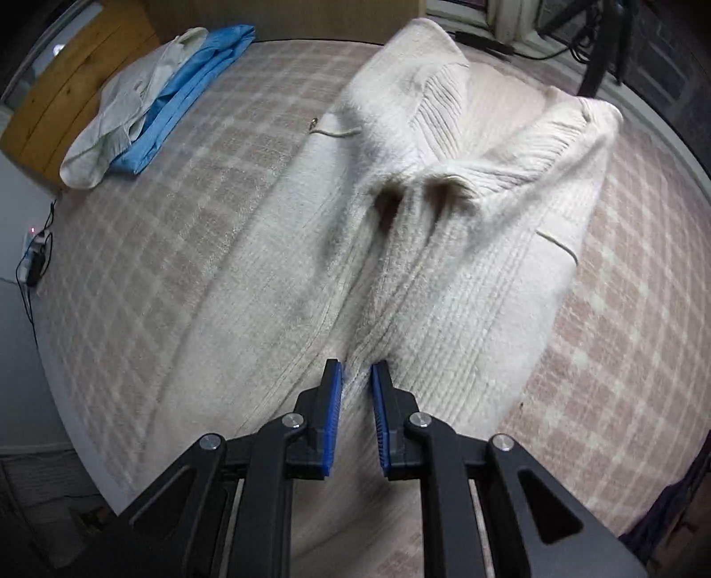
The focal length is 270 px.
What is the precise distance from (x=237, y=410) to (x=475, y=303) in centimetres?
13.7

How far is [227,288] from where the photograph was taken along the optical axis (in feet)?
0.52

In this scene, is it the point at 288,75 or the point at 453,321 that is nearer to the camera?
the point at 453,321

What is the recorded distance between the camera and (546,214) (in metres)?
0.12

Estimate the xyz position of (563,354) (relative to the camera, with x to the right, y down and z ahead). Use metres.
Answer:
(0.119, 0.032, 0.119)

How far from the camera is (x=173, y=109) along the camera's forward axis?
201 millimetres

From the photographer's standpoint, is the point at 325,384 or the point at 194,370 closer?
the point at 325,384

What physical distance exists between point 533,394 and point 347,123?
203 millimetres

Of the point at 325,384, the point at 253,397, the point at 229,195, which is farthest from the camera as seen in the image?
the point at 229,195

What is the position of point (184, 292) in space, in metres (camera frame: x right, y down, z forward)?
(-0.121, -0.004, 0.168)

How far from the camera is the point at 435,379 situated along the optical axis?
4.35 inches

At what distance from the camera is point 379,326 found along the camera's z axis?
4.68 inches

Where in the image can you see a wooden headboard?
(58, 94)

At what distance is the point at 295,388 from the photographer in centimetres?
13.0

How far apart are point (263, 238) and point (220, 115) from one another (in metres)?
0.17

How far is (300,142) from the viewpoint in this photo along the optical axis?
0.17m

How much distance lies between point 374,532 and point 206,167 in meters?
0.29

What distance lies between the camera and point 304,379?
0.13 meters
